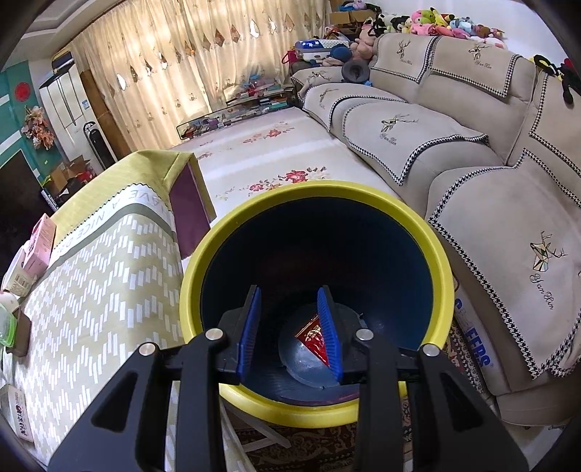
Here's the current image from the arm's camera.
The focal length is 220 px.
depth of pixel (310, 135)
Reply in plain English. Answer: From the viewpoint of this photo, pixel (310, 135) is 144.1cm away.
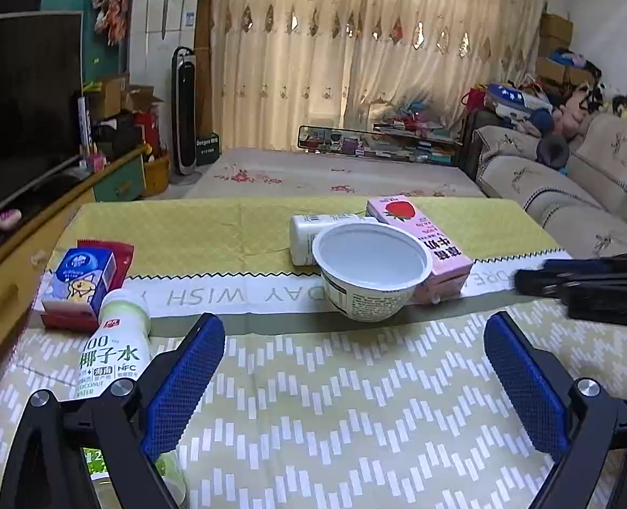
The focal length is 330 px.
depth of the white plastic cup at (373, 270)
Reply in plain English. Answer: From the viewpoint of this photo, the white plastic cup at (373, 270) is 27.1cm away.
